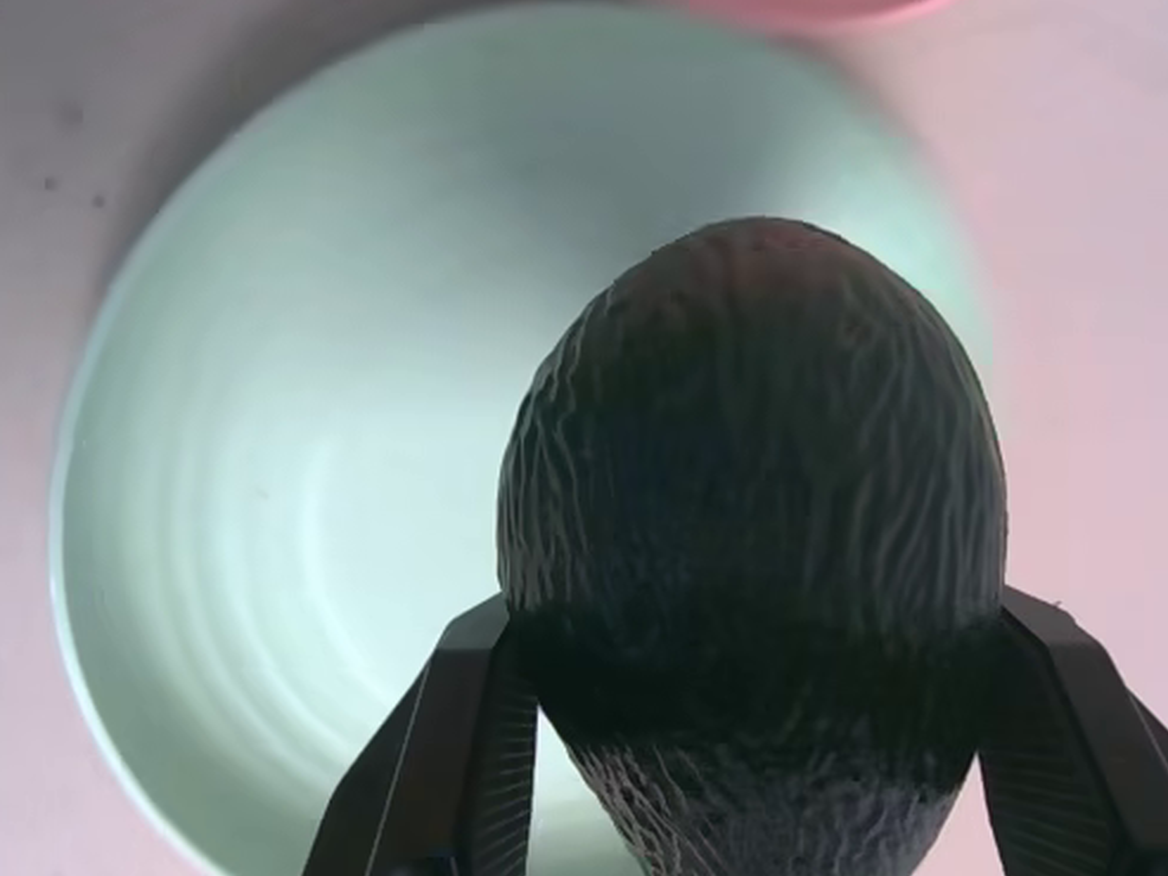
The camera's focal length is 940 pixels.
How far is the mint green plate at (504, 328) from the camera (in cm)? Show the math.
Actual span ≈ 17.3 cm
Edges: (67, 666), (833, 74)
Span in the image = √((833 − 67)² + (666 − 74)²) = 968 px
Depth = focal length × actual span / span in the image = 940 × 17.3 / 968 = 16.8 cm
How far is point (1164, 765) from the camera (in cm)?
8.8
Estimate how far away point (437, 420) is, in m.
0.169
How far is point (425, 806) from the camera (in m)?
0.085
